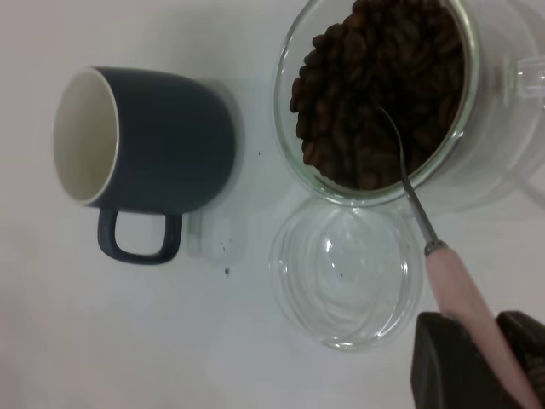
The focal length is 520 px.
Question: With the gripper opened to 30 cm, will the mug fit between the fingers? Answer yes or no.
Answer: yes

